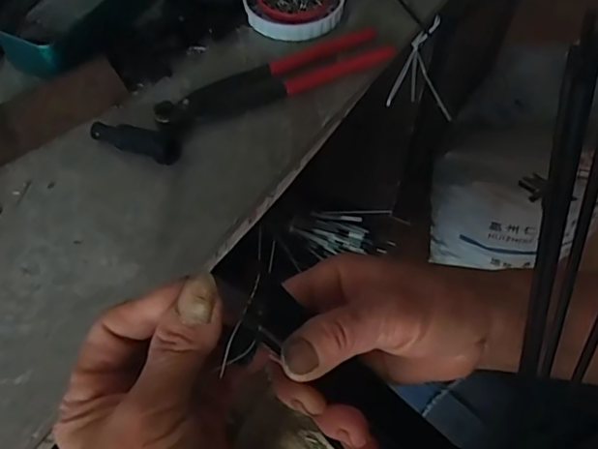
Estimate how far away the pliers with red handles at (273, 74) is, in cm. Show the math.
Edge pixels: (165, 125), (390, 45)
Actual size: about 18.8 cm
Size in pixels = sqrt((390 - 165)^2 + (125 - 45)^2) = 239 px
Focal length: about 550 px
Depth = focal length * actual size / size in pixels = 550 * 18.8 / 239 = 43.3 cm
